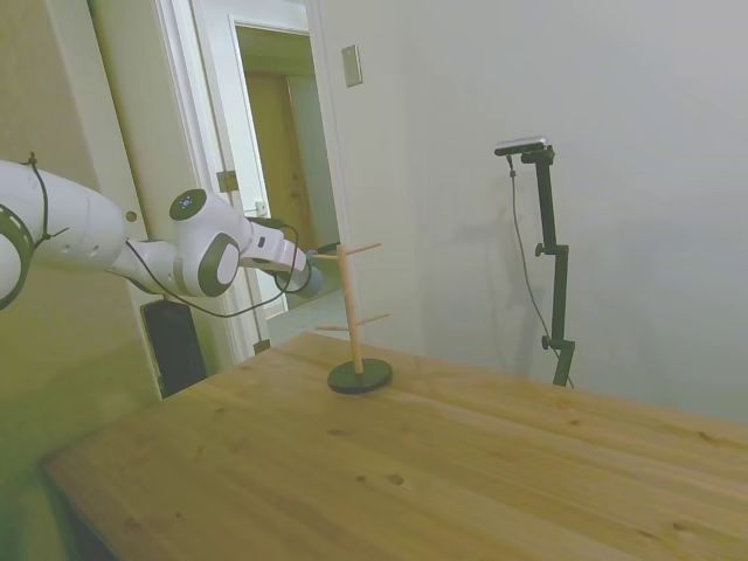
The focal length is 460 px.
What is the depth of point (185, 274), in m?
0.751
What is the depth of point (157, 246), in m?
0.796
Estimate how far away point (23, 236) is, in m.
0.426
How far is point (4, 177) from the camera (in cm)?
45.9
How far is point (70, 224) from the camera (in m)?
0.512
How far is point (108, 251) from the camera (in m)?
0.567
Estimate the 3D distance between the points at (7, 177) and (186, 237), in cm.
29.5
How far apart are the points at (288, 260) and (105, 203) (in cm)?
36.7
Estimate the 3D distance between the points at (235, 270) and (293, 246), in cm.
14.3
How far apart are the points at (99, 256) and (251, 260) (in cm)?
32.4
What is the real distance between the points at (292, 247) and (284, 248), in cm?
1.9
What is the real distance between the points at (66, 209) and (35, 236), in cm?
4.2
